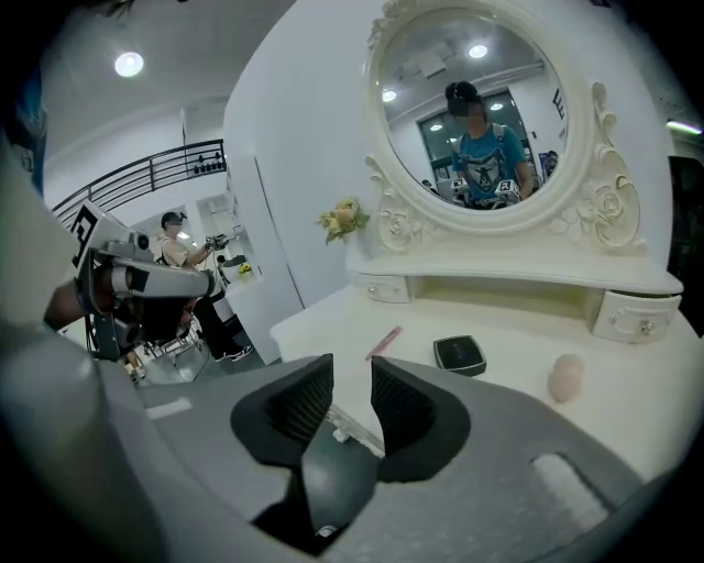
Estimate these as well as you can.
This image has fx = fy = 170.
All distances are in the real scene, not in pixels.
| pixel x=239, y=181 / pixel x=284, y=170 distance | 614 mm |
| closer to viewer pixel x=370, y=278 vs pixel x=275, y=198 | pixel x=370, y=278 |
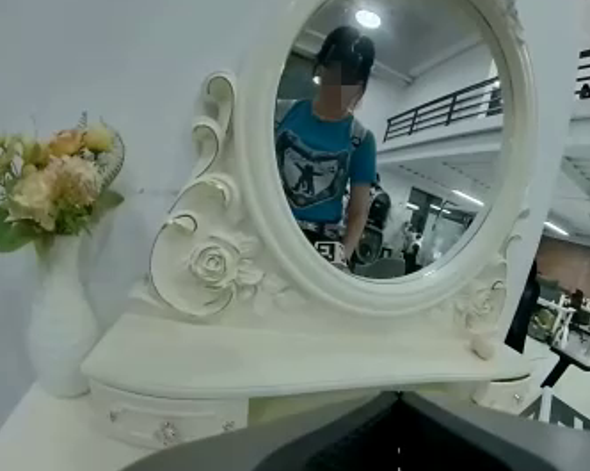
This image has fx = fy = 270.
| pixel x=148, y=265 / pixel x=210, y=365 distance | 163 mm |
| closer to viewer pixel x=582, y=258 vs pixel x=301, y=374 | pixel x=301, y=374 |
